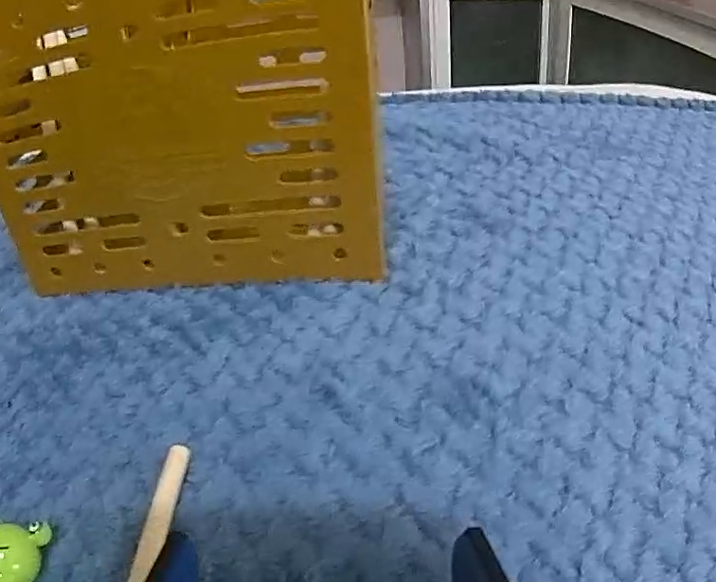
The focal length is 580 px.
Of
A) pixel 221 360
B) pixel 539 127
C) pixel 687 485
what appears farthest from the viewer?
pixel 539 127

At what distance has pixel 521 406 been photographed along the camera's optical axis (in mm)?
165

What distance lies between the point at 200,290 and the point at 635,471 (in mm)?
166

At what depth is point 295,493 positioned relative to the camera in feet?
0.48

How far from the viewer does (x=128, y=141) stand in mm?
187

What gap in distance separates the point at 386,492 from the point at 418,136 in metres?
0.23

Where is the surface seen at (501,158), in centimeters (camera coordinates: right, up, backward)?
(7.5, 7.1, -29.6)

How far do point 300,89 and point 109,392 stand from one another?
0.12 m

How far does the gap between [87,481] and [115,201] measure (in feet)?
0.34

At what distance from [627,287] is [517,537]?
118 millimetres

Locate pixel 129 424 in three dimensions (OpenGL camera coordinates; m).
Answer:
(-0.071, -0.040, -0.168)

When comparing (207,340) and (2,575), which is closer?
(2,575)

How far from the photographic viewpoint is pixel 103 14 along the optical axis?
159 mm

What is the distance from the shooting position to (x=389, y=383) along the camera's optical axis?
175 millimetres

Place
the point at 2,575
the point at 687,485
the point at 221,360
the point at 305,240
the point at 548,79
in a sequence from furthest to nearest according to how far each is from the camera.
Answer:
1. the point at 548,79
2. the point at 305,240
3. the point at 221,360
4. the point at 687,485
5. the point at 2,575

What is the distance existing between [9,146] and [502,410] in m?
0.20

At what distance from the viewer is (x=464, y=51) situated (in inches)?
46.31

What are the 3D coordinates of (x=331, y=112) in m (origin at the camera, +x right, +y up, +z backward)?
(-0.008, 0.058, -0.181)

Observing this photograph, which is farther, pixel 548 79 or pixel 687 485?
pixel 548 79

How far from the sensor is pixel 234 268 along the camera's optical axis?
21.7 cm

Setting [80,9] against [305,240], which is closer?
[80,9]

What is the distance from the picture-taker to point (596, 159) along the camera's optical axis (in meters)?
0.30

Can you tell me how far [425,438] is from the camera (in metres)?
0.16
